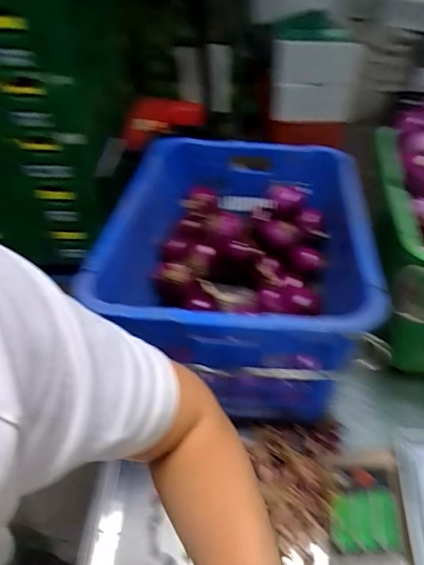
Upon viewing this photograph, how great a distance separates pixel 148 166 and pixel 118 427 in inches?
28.78

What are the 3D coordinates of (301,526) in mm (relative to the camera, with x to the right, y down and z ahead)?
(130, 357, 574)

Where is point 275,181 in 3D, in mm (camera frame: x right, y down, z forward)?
(147, -227, 964)

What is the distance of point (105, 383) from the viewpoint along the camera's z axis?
0.261m

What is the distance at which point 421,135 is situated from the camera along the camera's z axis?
80.9cm

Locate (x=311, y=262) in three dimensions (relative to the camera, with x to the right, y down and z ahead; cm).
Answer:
(22.8, -4.4, 94.1)

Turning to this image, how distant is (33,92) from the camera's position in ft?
4.878

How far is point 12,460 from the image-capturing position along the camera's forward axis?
0.186 metres

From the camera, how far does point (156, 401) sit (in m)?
0.300

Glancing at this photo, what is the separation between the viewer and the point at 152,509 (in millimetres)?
623

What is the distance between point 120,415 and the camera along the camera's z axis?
26.6cm

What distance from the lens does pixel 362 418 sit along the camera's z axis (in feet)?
2.444

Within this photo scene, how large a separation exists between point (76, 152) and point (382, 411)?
1.387 metres

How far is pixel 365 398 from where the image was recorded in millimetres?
766

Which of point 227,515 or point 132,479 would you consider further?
point 132,479

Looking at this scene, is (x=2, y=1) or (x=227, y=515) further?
(x=2, y=1)

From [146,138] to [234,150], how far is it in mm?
994

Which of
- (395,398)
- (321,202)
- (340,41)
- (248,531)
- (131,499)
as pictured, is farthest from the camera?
(340,41)

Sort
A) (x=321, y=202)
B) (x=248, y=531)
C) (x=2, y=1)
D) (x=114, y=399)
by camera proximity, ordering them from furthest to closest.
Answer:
(x=2, y=1) > (x=321, y=202) > (x=248, y=531) > (x=114, y=399)

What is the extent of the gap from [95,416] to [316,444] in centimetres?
53.2

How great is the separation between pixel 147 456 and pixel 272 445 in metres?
0.378

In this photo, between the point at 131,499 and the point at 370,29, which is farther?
the point at 370,29

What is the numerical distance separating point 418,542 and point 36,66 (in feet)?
5.194
